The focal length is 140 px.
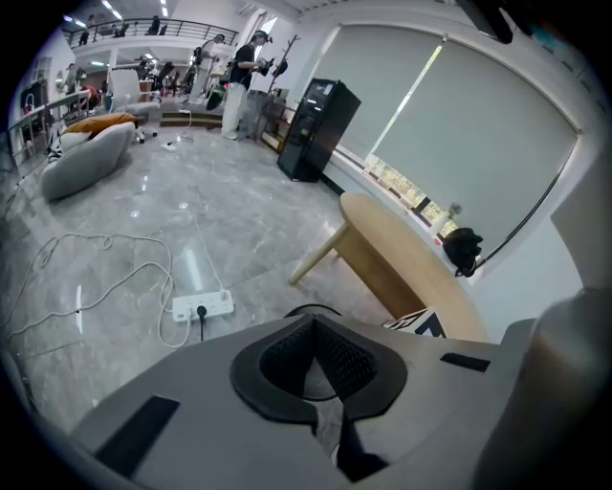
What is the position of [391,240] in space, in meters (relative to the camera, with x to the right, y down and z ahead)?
(0.246, -0.008, 0.397)

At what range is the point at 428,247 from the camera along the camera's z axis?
57.1cm

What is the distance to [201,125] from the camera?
164.0 cm

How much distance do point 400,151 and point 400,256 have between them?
1.529 m

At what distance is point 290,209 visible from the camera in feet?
3.539

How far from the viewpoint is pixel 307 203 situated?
125.6cm

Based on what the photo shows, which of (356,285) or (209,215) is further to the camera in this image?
(356,285)

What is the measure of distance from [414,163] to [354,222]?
4.881 feet

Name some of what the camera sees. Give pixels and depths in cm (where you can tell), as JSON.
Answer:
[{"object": "window blinds", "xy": [459, 124]}, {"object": "black cabinet", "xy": [315, 128], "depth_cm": 109.3}, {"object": "grey sofa", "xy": [87, 157]}]

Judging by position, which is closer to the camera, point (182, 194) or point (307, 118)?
point (182, 194)

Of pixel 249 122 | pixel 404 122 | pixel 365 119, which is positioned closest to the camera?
pixel 404 122

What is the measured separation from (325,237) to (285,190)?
1.899 feet

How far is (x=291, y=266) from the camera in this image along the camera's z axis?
0.740 m

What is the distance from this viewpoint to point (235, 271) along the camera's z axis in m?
0.589

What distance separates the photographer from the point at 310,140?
3.839 feet

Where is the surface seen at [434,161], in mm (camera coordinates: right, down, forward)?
(1233, -808, 1037)

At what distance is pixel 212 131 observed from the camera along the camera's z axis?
1642 millimetres

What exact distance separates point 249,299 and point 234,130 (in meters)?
2.378
